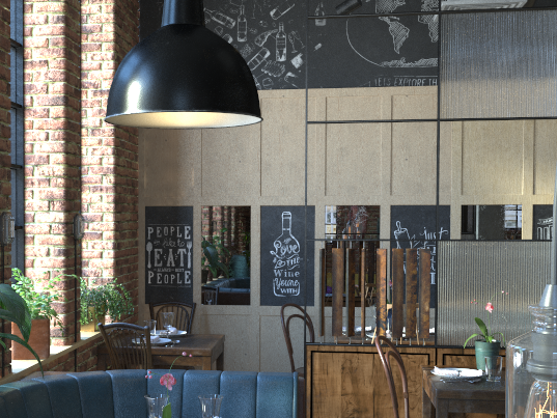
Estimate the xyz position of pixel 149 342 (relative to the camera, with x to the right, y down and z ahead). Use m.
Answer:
(-0.76, 0.80, 5.37)

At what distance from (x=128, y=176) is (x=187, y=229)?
67cm

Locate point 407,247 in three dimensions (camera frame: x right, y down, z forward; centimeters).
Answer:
(95, 29, 697)

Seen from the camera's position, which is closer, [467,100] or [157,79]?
[157,79]

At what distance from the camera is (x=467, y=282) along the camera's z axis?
5.23 metres

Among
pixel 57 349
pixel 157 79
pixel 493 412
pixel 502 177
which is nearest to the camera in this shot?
pixel 157 79

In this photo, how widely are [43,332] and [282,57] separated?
10.8 ft

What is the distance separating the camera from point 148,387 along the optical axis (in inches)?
164

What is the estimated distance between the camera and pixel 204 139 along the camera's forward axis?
706cm

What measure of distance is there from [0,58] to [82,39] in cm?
233

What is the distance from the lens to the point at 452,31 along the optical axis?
17.2ft

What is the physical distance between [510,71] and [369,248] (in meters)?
2.12

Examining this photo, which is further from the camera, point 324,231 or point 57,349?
point 324,231

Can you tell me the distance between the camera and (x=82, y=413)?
13.1 ft

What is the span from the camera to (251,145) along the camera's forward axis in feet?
23.1

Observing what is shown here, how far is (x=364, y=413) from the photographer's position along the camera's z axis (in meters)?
5.22

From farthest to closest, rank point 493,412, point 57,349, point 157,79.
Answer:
point 57,349 > point 493,412 > point 157,79

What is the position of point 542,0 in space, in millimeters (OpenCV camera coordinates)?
(1883, -1498, 6963)

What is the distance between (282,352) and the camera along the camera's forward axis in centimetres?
701

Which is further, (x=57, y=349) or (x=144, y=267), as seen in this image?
(x=144, y=267)

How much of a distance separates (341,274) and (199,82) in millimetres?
2632

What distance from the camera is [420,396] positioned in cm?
521

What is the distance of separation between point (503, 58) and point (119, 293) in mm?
2977
